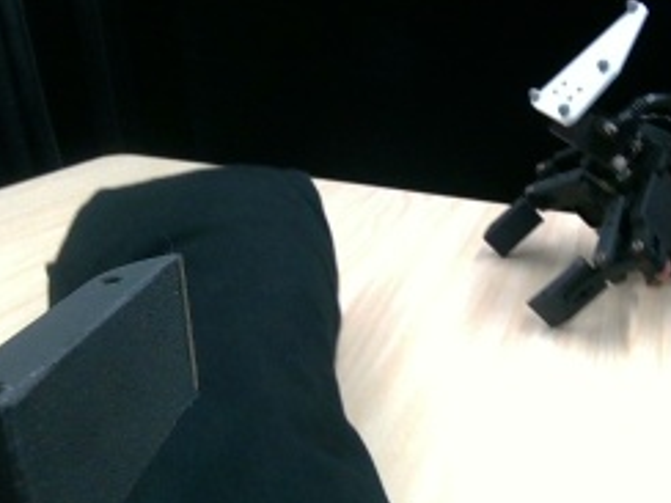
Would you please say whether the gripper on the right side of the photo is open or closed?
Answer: It looks open, as there is a clear gap between its two dark fingertips.
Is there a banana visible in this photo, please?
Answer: No, there is no banana in view.
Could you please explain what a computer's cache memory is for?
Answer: Cache memory keeps frequently used data close to the processor so that it can be accessed more quickly.
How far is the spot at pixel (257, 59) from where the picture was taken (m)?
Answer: 1.525
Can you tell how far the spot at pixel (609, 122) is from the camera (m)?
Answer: 0.301
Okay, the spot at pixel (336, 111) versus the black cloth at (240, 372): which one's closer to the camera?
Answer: black cloth at (240, 372)
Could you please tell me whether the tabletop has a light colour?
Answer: Yes, the tabletop is a pale, light wood colour.
